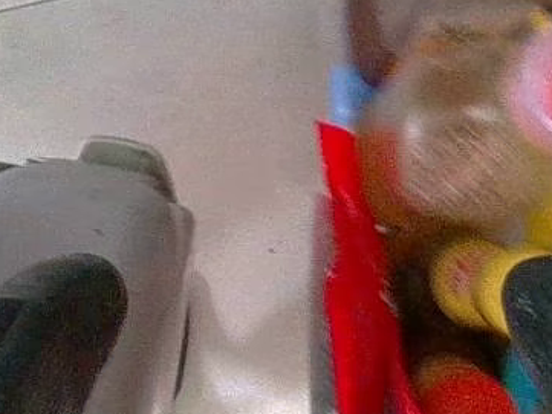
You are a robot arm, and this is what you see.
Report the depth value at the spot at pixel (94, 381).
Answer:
Depth: 3.8 inches.
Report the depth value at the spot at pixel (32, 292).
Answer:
Depth: 3.2 inches.
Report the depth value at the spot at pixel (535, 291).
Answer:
Depth: 3.5 inches.
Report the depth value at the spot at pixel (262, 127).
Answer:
Depth: 19.7 inches.
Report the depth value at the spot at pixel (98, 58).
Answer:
Depth: 19.9 inches.
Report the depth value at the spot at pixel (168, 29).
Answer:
Depth: 19.8 inches.
